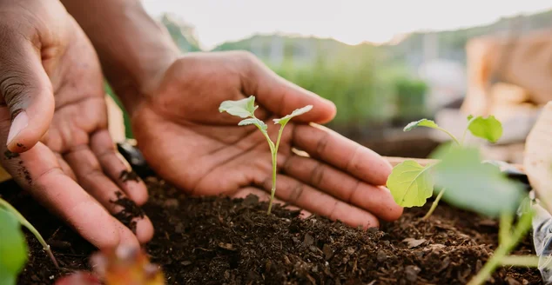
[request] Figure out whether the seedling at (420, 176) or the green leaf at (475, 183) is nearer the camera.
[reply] The green leaf.
